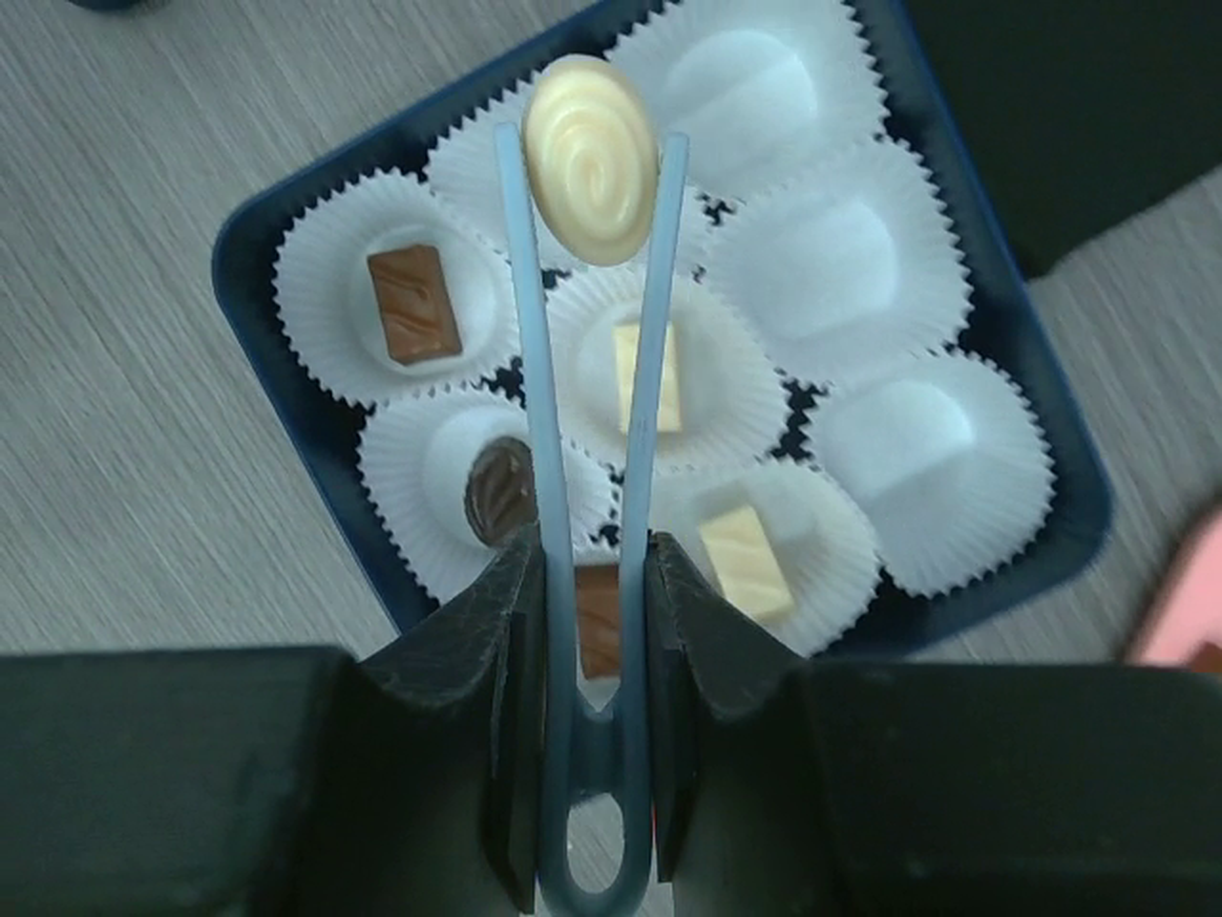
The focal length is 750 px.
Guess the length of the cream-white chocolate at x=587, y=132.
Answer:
Maybe 1.5 in.
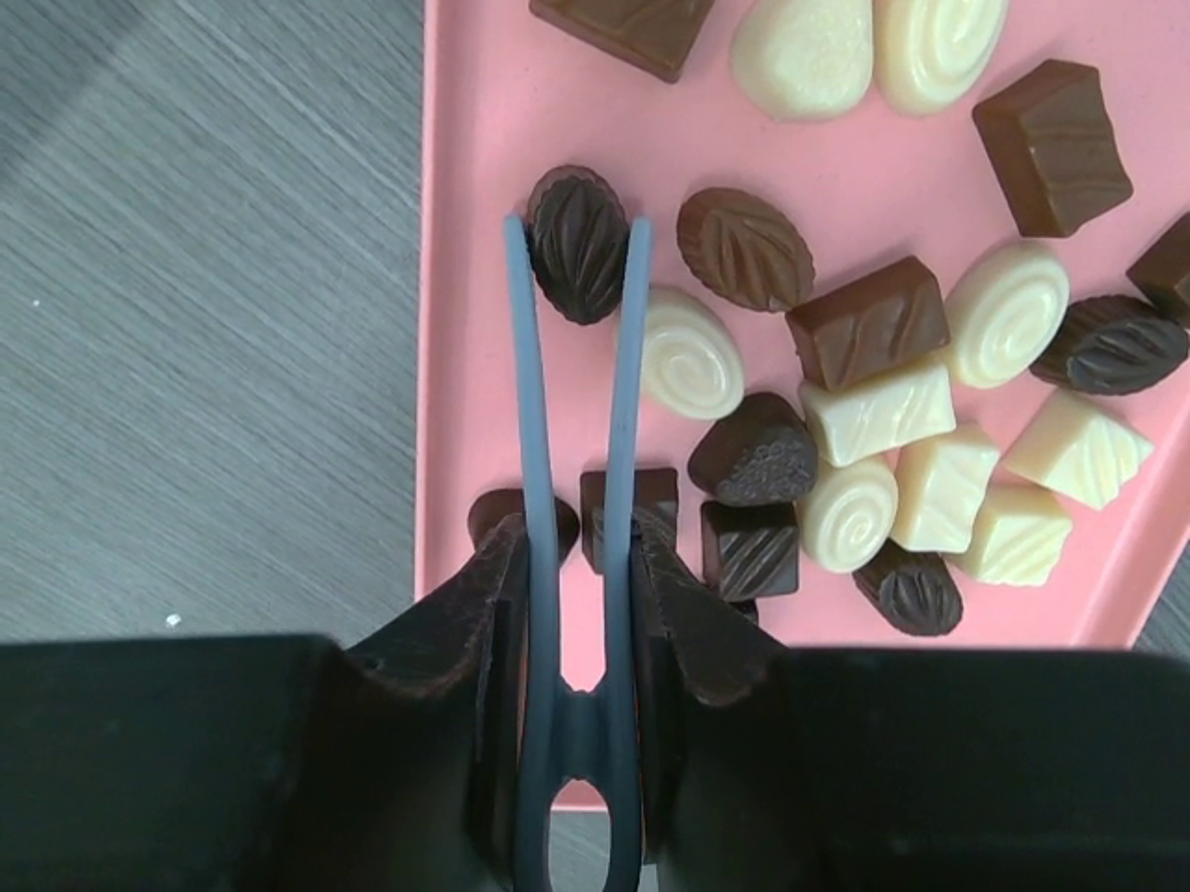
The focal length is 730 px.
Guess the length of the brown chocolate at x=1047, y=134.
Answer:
Maybe 1.4 in.
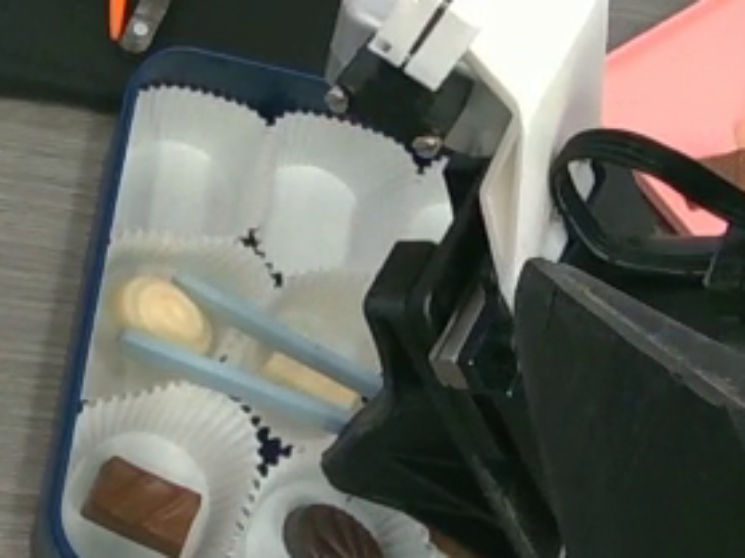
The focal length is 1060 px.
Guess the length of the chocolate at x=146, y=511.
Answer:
Maybe 1.3 in.
